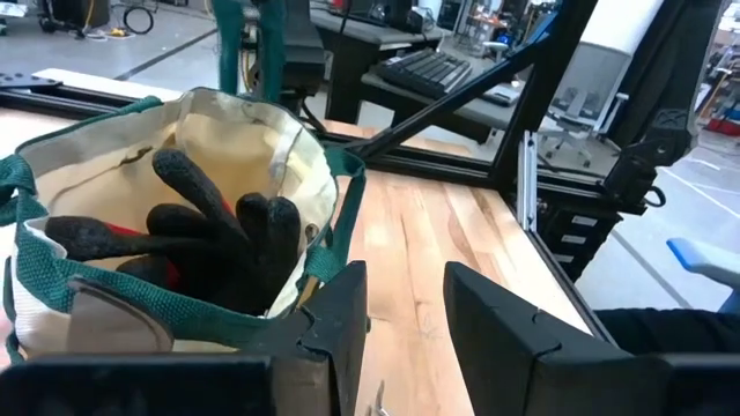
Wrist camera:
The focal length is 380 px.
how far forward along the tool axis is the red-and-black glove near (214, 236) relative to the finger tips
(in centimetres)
Looks like 7.6 centimetres.
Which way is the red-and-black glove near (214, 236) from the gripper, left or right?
That's left.
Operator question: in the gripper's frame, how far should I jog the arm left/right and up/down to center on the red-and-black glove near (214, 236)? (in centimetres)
Shift 9.1 centimetres to the left and 2.1 centimetres down.
